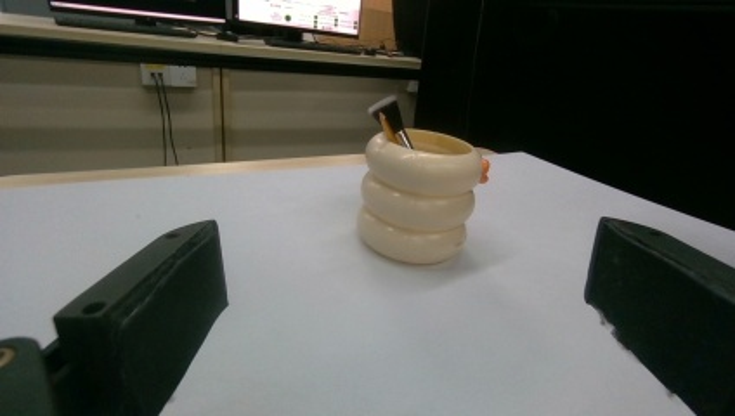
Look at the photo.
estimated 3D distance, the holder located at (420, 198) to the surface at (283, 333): 144 millimeters
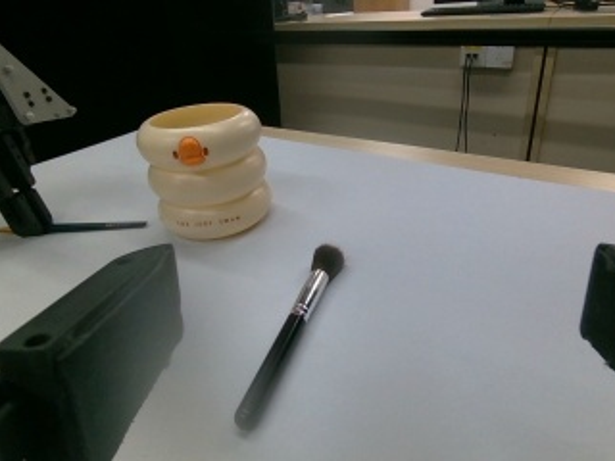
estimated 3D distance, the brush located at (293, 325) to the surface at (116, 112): 1017 millimeters
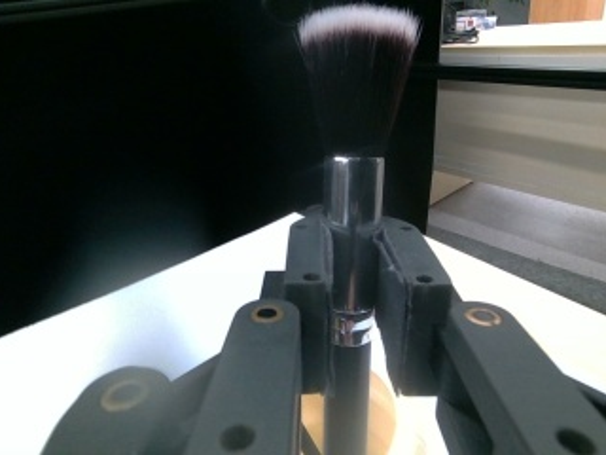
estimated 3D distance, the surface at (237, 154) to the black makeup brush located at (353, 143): 1028 millimeters
